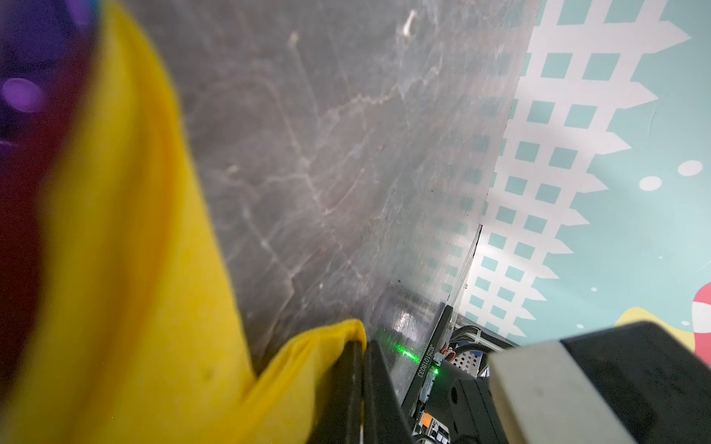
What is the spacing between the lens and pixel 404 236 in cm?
11.7

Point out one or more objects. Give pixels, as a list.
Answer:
- napkin (127,269)

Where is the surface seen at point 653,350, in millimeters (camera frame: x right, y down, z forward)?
(72, 31, 61)

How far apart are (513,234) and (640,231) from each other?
6.66 inches

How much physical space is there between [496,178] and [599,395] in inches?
18.33

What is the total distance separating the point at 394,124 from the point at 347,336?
0.225 feet

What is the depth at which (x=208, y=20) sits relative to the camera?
0.030 meters

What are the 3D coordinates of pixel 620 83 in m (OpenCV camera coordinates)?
(0.347, -0.164, 0.330)

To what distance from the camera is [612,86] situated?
33.5 centimetres

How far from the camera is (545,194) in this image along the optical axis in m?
0.432

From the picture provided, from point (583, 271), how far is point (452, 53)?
52.8 cm

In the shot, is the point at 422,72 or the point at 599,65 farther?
the point at 599,65

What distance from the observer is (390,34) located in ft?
0.203

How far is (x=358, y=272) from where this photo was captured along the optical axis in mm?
85

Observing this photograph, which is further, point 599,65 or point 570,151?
point 570,151

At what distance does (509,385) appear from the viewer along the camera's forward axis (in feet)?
0.217

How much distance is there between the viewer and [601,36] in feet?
1.060

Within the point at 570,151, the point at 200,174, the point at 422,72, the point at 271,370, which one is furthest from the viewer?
the point at 570,151
